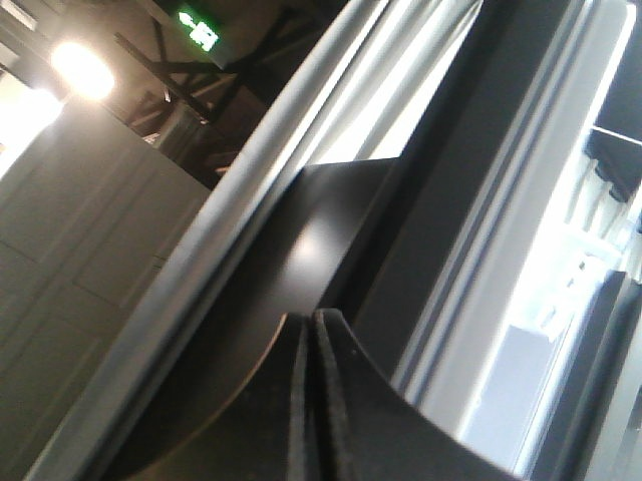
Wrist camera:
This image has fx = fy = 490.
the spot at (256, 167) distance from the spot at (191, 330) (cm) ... 38.0
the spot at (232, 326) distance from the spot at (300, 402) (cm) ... 95.6
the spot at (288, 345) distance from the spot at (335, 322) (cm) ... 1.5
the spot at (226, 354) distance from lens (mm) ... 956
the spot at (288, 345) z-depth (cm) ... 9.7
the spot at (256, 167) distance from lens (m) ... 1.111
